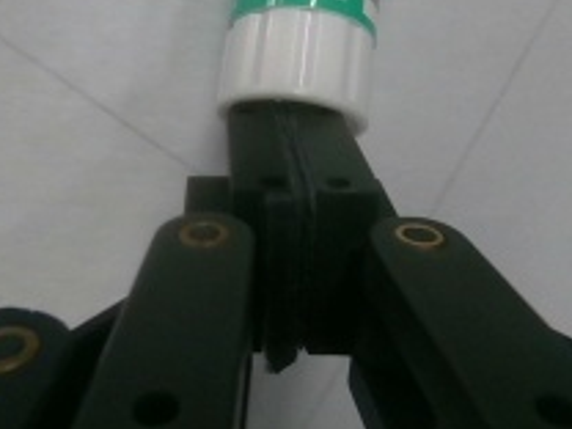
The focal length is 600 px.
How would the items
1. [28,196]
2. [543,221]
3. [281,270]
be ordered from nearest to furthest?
[281,270] → [28,196] → [543,221]

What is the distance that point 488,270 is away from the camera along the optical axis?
7.3 cm

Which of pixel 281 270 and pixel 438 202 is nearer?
pixel 281 270

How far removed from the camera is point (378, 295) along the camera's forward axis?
0.248 feet

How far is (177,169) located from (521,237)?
7.1 cm

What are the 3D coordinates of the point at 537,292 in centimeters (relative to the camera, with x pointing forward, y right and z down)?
(12.5, 5.1, 1.6)

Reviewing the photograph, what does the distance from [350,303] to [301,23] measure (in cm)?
4.4

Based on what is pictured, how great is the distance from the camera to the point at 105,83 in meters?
0.11

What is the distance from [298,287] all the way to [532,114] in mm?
75

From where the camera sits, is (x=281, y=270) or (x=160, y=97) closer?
(x=281, y=270)

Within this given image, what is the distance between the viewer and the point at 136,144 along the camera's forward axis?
4.31 inches

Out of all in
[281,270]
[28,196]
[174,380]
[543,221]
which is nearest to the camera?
[174,380]

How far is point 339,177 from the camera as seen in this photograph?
0.08 meters

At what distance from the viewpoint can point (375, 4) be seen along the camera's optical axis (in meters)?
0.10

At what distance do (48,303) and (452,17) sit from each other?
98 millimetres

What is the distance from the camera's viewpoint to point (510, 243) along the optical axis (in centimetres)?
12.5

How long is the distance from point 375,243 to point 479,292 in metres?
0.01

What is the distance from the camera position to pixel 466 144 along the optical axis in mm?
124

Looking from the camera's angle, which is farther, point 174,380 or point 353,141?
point 353,141

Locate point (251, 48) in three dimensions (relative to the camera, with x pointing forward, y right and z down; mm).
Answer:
(96, -6, -27)

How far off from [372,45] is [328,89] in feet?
0.04

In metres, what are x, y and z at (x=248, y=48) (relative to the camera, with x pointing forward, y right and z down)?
(0.096, -0.006, -0.027)

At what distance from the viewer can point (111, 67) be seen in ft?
0.36
